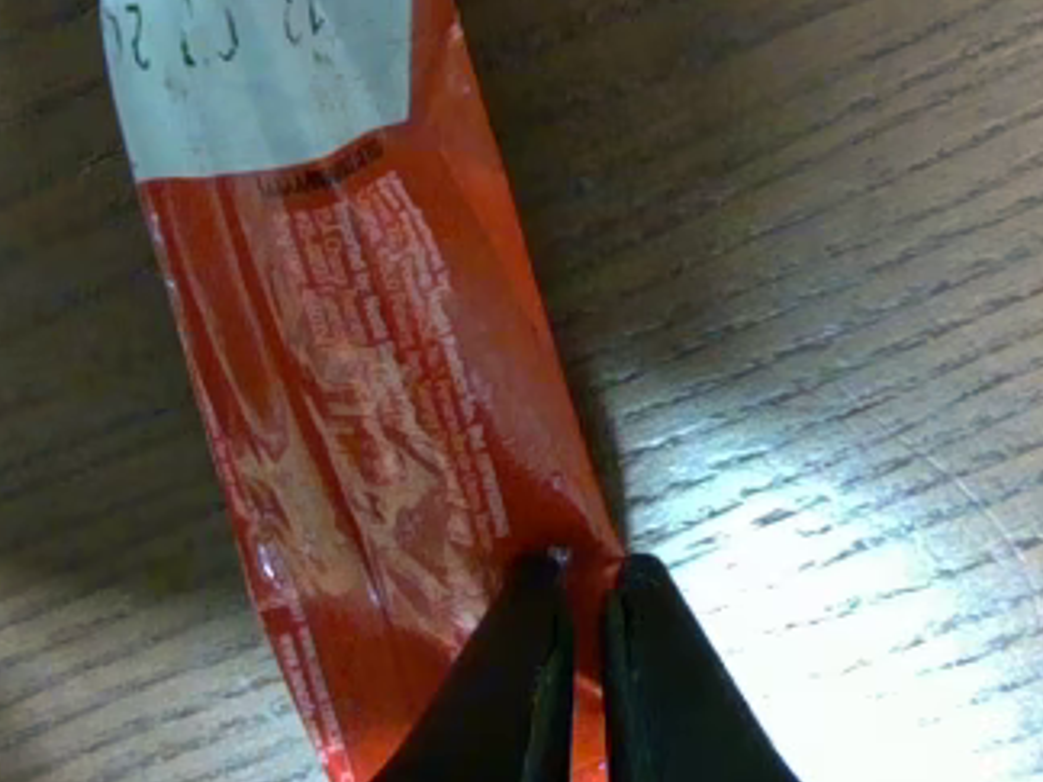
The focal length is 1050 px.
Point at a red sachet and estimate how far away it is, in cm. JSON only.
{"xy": [397, 448], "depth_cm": 8.4}
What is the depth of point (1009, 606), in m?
0.104
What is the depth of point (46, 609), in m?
0.097
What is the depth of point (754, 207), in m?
0.093
